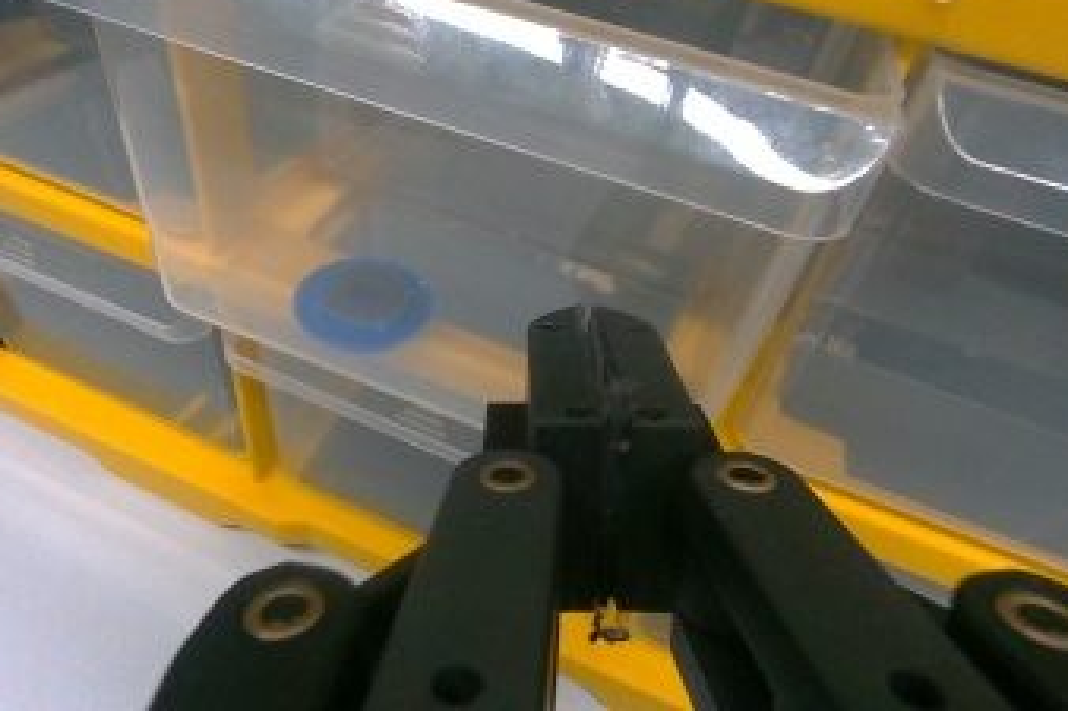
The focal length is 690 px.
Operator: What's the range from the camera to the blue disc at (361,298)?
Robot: 0.156 m.
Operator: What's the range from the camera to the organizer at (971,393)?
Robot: 0.117 m.
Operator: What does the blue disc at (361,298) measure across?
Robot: 0.021 m.
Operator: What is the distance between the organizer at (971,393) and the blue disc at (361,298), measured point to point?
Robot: 0.121 m.
